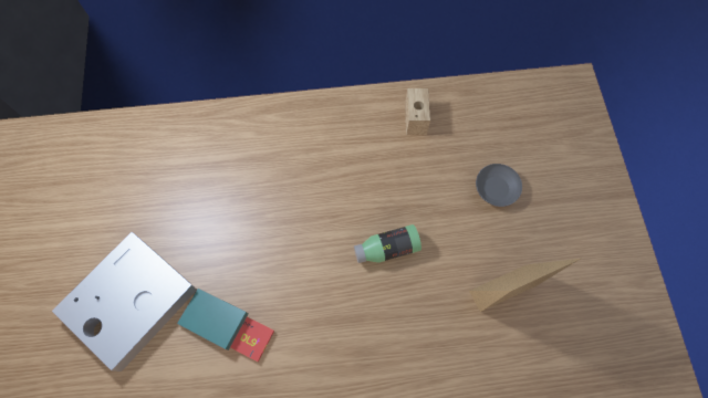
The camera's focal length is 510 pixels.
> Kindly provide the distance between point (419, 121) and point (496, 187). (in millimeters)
182 millimeters
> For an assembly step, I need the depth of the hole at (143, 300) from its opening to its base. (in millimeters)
6 millimeters
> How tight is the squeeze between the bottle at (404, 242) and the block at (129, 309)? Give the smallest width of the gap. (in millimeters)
270 millimeters
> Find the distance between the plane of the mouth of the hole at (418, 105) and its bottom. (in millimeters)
23 millimeters
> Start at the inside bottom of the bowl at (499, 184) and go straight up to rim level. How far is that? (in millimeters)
17 millimeters
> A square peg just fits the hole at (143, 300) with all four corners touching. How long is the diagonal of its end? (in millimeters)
32 millimeters
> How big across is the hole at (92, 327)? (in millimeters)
30 millimeters
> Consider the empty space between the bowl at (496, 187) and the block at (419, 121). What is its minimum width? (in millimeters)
122 millimeters
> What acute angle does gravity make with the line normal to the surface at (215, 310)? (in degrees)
10°
